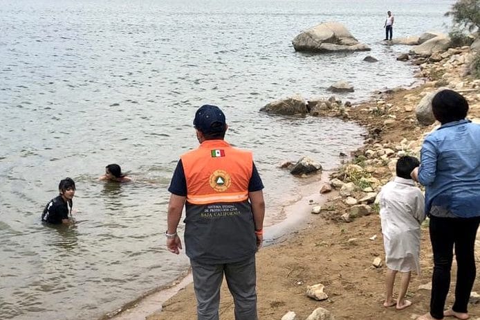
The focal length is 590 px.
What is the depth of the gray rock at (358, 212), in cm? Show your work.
Endpoints: (349, 213), (371, 208)
Actual size ≈ 38.9 cm
Size in pixels = √((371 - 349)² + (213 - 208)²) = 23 px
Depth = focal length × actual size / size in pixels = 590 × 38.9 / 23 = 997.9 cm
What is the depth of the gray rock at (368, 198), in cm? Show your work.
Endpoints: (357, 200), (376, 197)
Actual size ≈ 34.8 cm
Size in pixels = √((376 - 357)² + (200 - 197)²) = 19 px
Depth = focal length × actual size / size in pixels = 590 × 34.8 / 19 = 1080.6 cm
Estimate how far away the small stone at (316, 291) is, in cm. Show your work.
Endpoints: (306, 294), (327, 294)
Actual size ≈ 24.9 cm
Size in pixels = 327 - 306 = 21 px
Depth = focal length × actual size / size in pixels = 590 × 24.9 / 21 = 699.6 cm
